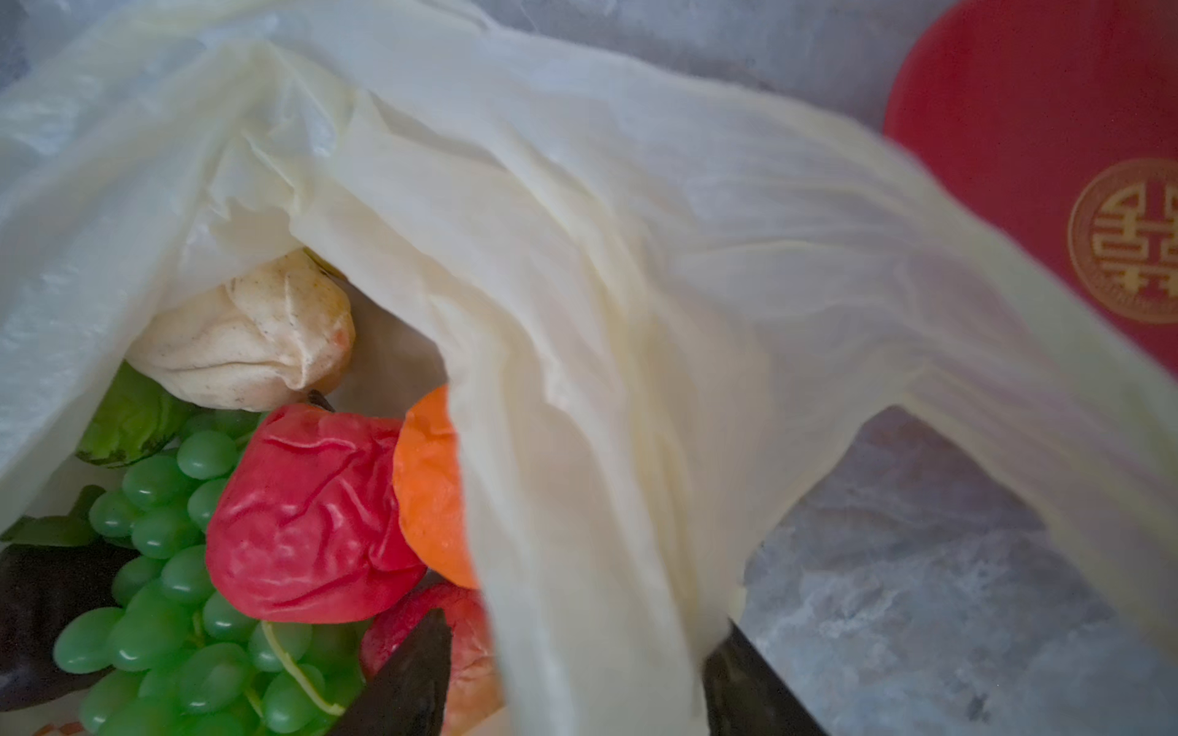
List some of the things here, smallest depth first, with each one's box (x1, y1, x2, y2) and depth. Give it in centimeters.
orange fruit: [392, 386, 478, 589], 11.8 cm
red plastic apple: [360, 582, 504, 736], 12.4 cm
green grape bunch: [54, 411, 364, 736], 13.3 cm
beige artificial fruit: [126, 251, 355, 412], 14.3 cm
green vegetable: [77, 362, 194, 467], 15.2 cm

